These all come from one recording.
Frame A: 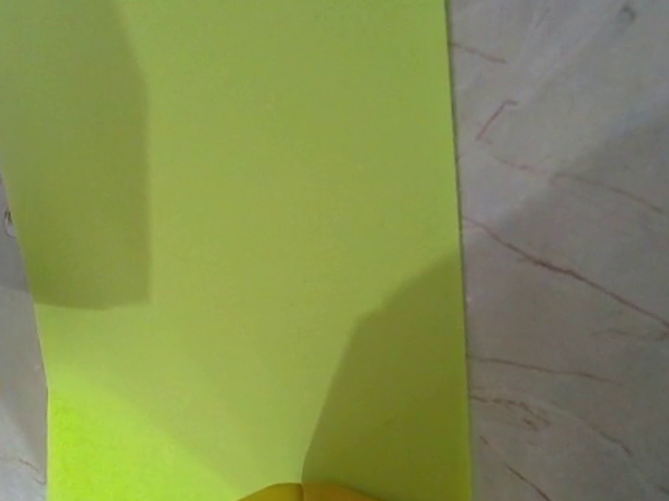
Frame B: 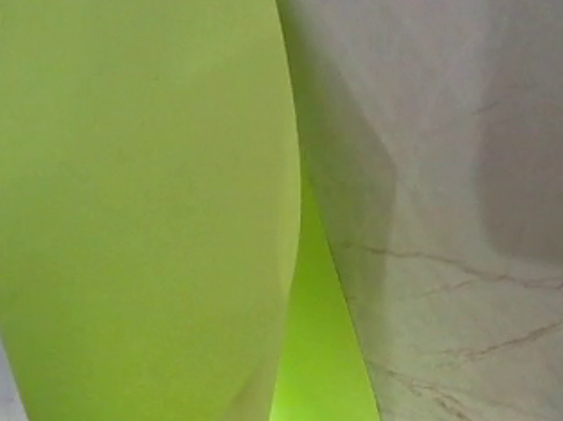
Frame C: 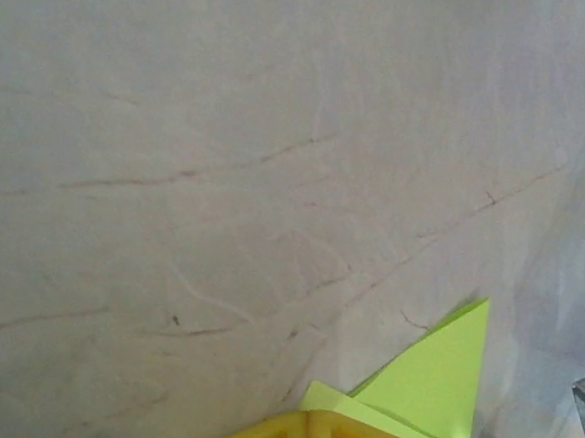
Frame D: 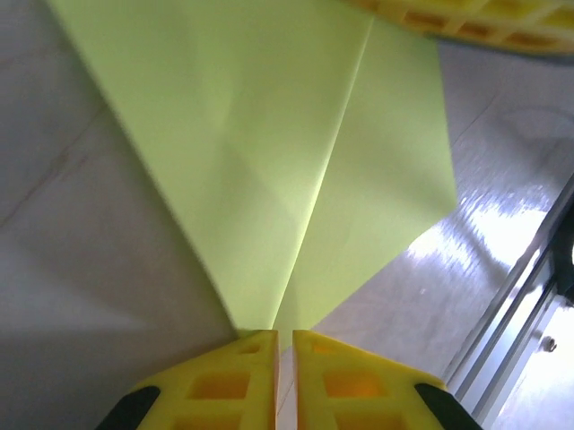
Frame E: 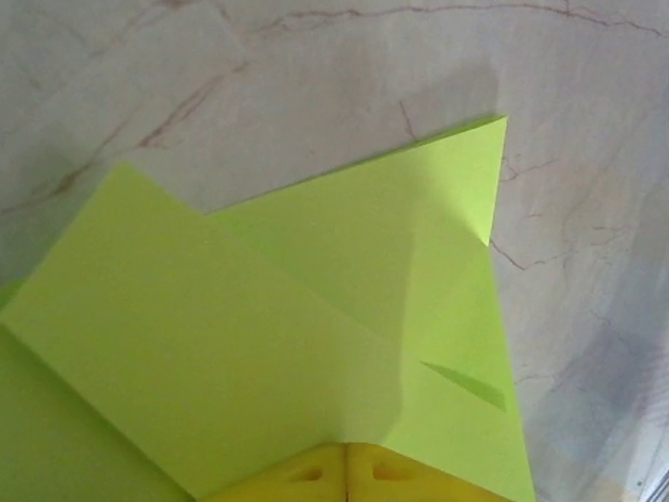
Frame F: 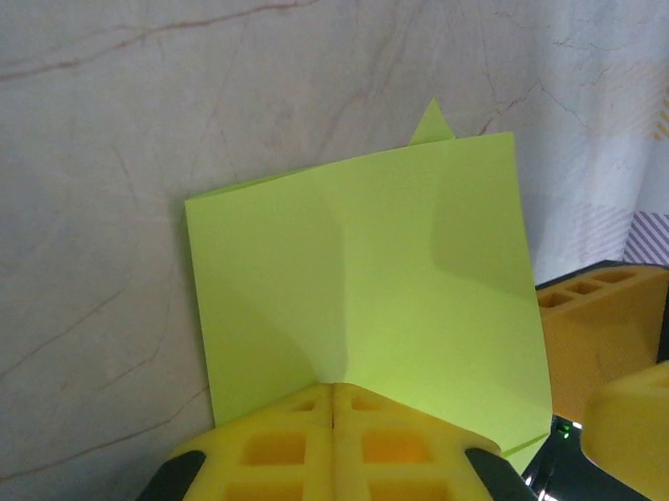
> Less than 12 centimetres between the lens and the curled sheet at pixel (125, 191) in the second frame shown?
No.
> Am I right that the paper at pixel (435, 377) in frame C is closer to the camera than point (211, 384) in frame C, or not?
No.
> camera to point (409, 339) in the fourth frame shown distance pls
Depth: 13.4 centimetres.
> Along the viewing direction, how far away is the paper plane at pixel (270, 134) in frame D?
Looks like 8.2 centimetres.
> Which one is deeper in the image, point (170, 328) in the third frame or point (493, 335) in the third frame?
Point (493, 335) in the third frame is the farther one.
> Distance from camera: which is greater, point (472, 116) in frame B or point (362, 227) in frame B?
The more distant is point (362, 227) in frame B.
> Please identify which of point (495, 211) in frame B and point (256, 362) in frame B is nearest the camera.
The nearer one is point (495, 211) in frame B.
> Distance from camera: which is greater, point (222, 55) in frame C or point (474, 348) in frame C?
Point (474, 348) in frame C is the more distant one.
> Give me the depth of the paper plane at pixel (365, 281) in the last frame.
I'd estimate 8.9 centimetres.
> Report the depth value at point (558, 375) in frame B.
10.8 centimetres from the camera.
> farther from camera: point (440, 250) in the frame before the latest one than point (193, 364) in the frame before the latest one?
Yes.
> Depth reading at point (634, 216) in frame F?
I'd say 51.3 centimetres.
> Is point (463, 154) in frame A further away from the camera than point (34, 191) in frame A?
No.
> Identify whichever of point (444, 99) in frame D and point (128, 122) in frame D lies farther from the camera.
Point (444, 99) in frame D is further away.
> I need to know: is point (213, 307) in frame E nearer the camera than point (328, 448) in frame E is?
Yes.
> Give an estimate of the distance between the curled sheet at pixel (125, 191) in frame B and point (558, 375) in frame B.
My estimate is 11.2 centimetres.
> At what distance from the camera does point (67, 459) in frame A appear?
Its depth is about 12.6 centimetres.
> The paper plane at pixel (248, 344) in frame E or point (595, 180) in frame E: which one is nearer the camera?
The paper plane at pixel (248, 344) in frame E is in front.
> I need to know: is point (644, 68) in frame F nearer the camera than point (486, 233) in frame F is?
No.
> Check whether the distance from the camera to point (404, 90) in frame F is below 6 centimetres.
No.
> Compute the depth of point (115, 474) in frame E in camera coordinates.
Its depth is about 6.3 centimetres.
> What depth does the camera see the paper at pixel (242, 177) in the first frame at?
Depth: 8.1 centimetres.
